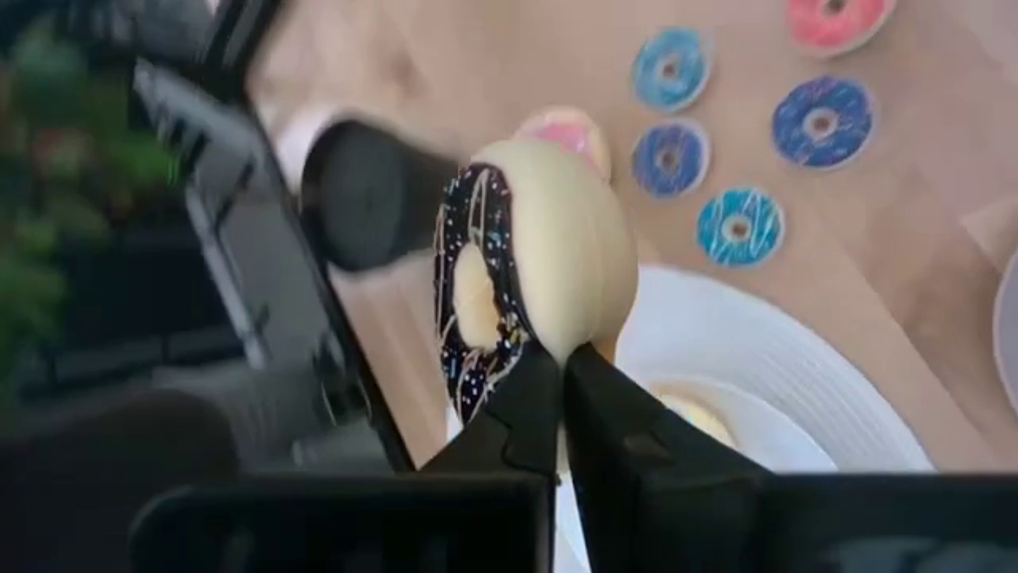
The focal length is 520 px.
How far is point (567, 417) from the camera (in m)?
0.090
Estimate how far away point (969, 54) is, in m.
0.246
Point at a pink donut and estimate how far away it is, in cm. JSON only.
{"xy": [835, 24], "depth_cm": 26.6}
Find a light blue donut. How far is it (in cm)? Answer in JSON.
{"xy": [665, 93], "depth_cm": 32.2}
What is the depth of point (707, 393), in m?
0.327
